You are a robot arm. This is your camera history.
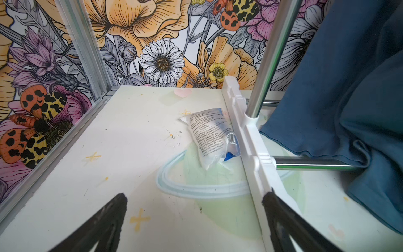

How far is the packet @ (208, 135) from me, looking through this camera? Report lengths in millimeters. 244 millimetres
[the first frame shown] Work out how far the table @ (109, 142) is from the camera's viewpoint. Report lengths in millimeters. 271 millimetres
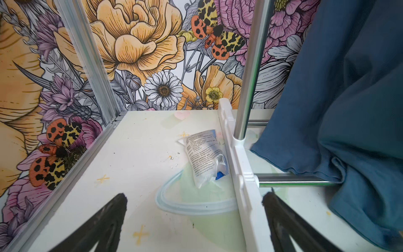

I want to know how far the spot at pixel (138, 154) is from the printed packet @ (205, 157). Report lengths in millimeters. 165 millimetres
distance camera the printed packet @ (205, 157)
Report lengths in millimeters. 276 millimetres
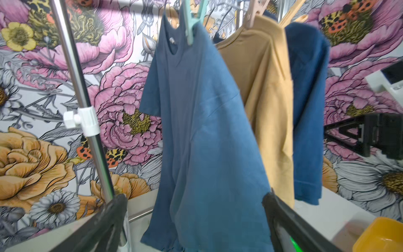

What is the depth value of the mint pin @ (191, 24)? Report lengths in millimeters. 174 millimetres
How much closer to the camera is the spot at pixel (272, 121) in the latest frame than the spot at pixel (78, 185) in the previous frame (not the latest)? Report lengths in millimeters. 89 millimetres
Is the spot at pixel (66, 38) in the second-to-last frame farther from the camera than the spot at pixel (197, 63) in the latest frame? Yes
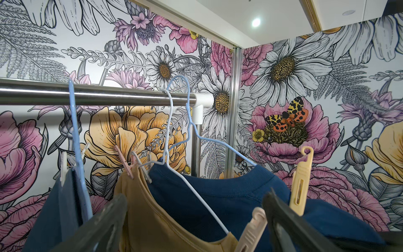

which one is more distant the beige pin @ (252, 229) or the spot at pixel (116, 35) The spot at pixel (116, 35)
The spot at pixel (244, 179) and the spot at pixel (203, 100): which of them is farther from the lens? The spot at pixel (203, 100)
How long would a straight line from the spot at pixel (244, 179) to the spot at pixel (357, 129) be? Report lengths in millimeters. 497 millimetres
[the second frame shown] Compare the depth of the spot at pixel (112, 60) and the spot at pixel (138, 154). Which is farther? The spot at pixel (112, 60)
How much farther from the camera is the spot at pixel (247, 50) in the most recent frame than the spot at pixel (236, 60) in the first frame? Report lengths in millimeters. 276 millimetres
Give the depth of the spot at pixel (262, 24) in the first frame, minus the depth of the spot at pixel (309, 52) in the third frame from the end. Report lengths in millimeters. 53 millimetres
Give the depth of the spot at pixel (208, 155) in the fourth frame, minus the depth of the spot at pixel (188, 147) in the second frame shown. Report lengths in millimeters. 368 millimetres
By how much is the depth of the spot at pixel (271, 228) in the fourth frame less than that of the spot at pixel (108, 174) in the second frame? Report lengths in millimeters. 207 millimetres
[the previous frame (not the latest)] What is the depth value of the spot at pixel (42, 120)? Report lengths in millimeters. 400 millimetres
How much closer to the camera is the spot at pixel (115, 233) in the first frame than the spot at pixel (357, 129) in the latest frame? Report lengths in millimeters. 358 millimetres
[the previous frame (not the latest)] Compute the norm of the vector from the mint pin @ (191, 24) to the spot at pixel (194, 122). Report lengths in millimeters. 114 millimetres
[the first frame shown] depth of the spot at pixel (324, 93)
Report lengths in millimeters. 296 millimetres
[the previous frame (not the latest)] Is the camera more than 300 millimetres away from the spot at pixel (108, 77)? Yes
